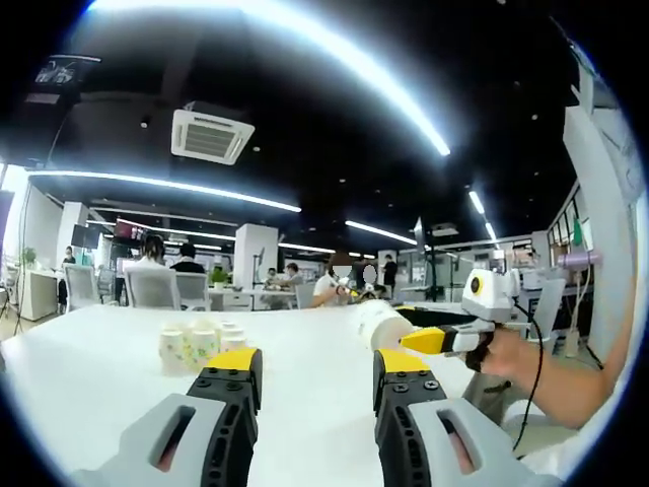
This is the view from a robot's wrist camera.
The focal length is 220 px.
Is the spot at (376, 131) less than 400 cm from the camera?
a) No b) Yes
b

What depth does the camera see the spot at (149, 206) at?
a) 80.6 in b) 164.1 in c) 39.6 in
b

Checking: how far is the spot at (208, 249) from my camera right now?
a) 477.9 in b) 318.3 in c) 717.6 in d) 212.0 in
d

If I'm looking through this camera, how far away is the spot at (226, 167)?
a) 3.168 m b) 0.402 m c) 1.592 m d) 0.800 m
a

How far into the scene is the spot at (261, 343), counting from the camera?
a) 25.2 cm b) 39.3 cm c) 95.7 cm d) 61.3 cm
d

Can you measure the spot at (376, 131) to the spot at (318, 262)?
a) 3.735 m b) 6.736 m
a

